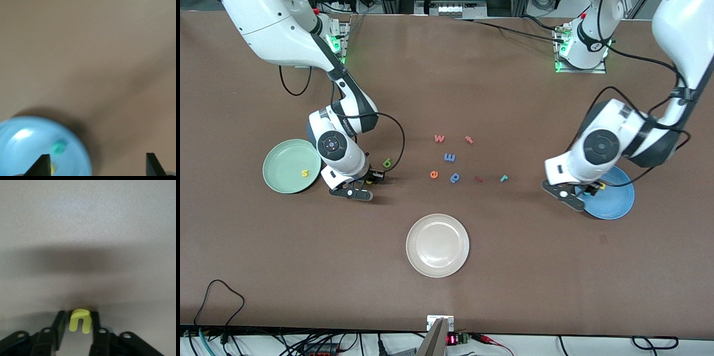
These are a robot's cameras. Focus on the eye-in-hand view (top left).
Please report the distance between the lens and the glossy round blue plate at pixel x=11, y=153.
I'd say 0.297 metres.

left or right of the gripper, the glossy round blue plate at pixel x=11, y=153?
For the glossy round blue plate at pixel x=11, y=153, it's left.

